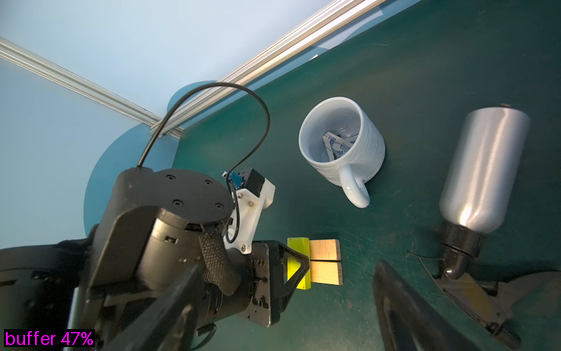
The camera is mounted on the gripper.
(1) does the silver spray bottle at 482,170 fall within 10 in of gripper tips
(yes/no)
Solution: yes
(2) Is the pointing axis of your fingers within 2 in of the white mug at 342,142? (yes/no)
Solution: no
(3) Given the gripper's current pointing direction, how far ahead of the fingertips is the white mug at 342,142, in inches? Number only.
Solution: 9.1
